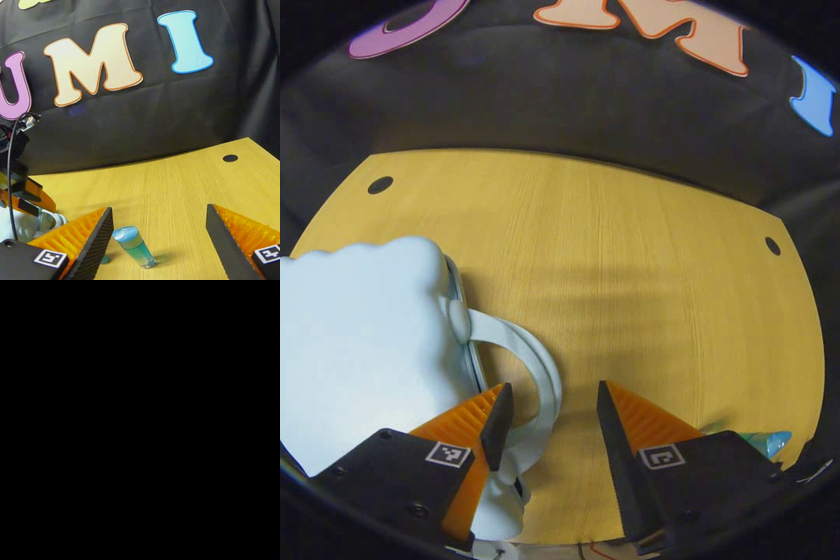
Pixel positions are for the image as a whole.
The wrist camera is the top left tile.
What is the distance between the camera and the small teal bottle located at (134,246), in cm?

around 25.1 cm

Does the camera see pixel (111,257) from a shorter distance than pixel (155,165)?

yes

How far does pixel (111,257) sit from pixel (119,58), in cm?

around 73.3 cm

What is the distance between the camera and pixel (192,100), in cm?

around 69.2 cm

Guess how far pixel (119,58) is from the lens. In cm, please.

around 67.4 cm

